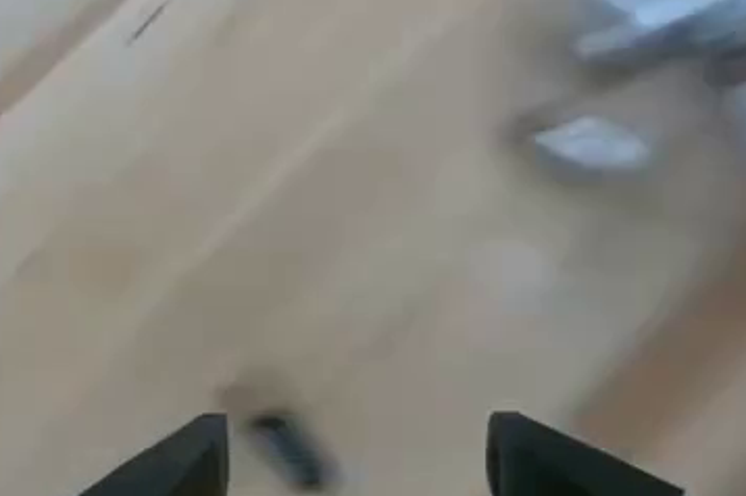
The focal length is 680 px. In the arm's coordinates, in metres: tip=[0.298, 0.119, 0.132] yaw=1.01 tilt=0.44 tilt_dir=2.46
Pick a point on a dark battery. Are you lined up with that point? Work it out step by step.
Dark battery: at (286, 449)
Going straight down, the gripper lands at: (315, 415)
Offset right in the picture ≈ -0.011 m
Offset up in the picture ≈ -0.013 m
Picture right, in the arm's axes = (cos(yaw), sin(yaw)) = (cos(1.01), sin(1.01)) = (0.532, 0.847)
Picture up, in the arm's axes = (-sin(yaw), cos(yaw)) = (-0.847, 0.532)
Move = offset right × picture right + offset up × picture up = -0.011 × (0.532, 0.847) + (-0.013) × (-0.847, 0.532) = (0.005, -0.016) m
New position = tip + move = (0.298, 0.119) + (0.005, -0.016) = (0.303, 0.103) m
Length of the move = √(0.005² + (-0.016)²) = 0.017 m
Lined up (within 0.02 m)? 0.017 < 0.02, so yes
